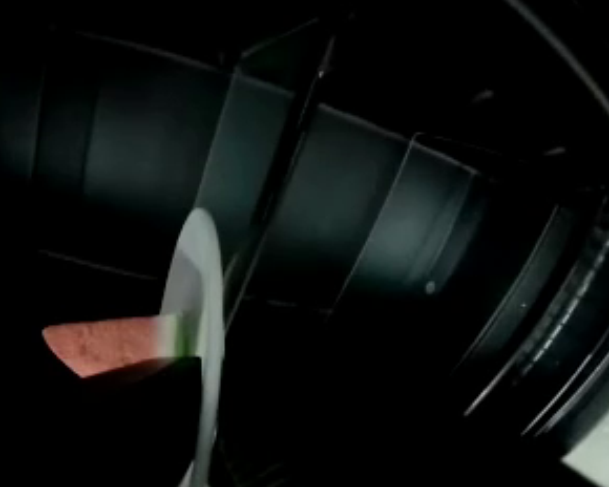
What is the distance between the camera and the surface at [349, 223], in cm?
43.2 cm
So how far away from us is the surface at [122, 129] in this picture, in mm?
291 mm
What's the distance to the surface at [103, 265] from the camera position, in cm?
35.0 cm
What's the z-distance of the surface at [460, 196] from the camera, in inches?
19.3 in
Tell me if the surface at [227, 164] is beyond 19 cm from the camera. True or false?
True
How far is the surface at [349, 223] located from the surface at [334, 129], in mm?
127 mm
